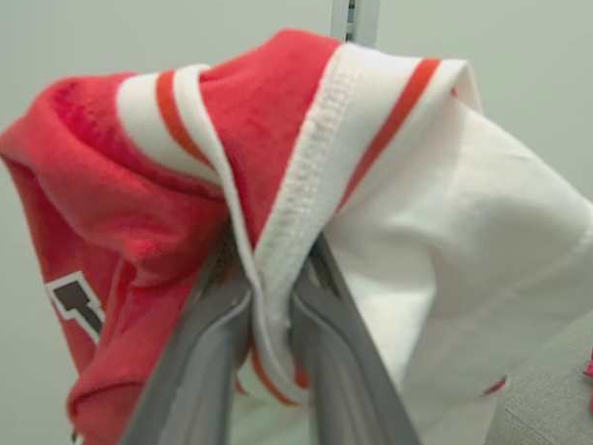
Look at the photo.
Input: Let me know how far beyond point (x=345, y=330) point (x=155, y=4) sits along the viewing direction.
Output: 53.4 centimetres
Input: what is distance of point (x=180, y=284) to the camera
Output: 9.1 centimetres
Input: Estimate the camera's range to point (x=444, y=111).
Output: 10.2 centimetres
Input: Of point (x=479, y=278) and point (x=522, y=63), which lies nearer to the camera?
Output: Point (x=479, y=278)
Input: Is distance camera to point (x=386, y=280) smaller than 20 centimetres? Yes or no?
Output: Yes
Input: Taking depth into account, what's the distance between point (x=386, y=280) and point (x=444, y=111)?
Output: 3.7 centimetres
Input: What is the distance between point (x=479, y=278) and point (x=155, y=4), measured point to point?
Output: 62.7 centimetres
